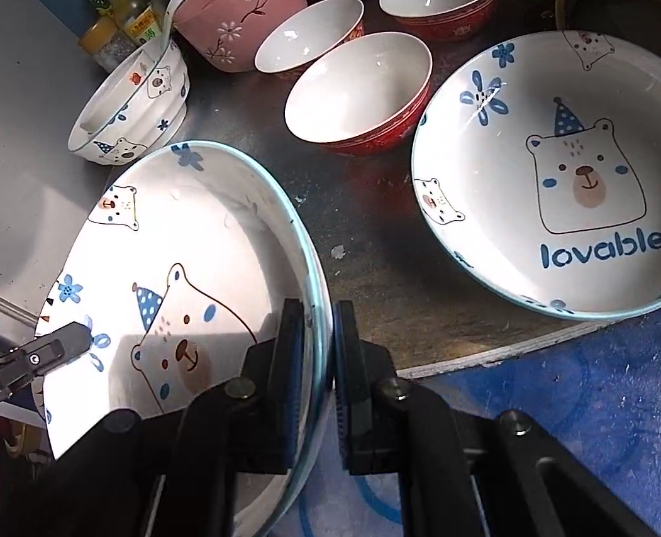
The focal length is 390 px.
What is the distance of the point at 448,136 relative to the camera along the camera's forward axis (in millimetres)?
215

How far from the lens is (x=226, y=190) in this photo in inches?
6.26

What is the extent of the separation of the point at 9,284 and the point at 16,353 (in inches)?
13.28

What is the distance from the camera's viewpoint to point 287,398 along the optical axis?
81 millimetres

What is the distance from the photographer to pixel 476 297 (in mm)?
195

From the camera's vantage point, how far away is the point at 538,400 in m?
0.164

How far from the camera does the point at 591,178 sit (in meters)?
0.174

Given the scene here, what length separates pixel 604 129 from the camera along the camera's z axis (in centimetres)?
17.7

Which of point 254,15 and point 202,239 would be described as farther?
point 254,15

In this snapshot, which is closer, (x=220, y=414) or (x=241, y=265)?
(x=220, y=414)

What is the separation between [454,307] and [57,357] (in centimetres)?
21.7

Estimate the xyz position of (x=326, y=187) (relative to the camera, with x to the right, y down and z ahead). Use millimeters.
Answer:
(-3, -59, 278)

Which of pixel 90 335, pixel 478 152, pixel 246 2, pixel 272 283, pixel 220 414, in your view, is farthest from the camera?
pixel 246 2

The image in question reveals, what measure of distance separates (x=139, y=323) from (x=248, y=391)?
13.4 centimetres

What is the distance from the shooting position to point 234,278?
0.159 meters

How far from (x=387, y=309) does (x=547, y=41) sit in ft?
0.657

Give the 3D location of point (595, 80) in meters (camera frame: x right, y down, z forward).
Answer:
(0.173, -0.112, 0.183)

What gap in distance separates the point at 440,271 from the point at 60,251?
1.663 feet

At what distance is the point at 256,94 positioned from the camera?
38.6cm

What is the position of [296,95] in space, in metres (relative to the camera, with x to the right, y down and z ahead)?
(-0.025, -0.128, 0.265)

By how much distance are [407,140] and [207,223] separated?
0.522 ft

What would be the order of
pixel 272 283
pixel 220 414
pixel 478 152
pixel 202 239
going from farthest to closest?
pixel 478 152, pixel 202 239, pixel 272 283, pixel 220 414

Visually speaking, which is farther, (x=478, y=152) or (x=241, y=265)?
(x=478, y=152)
